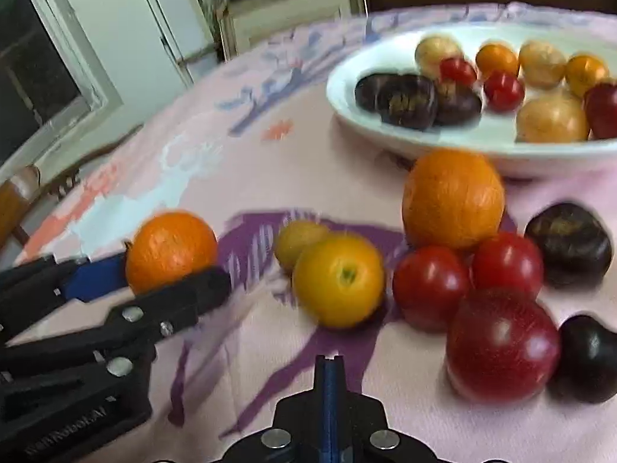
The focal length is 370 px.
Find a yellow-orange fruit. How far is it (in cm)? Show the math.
Pixel: (339, 279)
Opposite edges: (300, 306), (380, 257)
Span in pixels = sqrt((380 - 300)^2 + (306 - 257)^2) = 94 px
Physical span: about 3.6 cm
Distance from the camera = focal length * physical span / span in pixels = 370 * 3.6 / 94 = 14.2 cm
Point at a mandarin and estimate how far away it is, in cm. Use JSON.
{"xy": [171, 249], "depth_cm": 13.5}
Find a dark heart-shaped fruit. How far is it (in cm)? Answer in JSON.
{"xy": [596, 357], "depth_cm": 9.0}
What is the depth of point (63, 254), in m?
0.266
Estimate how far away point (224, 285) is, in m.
0.144
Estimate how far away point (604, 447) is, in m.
0.086
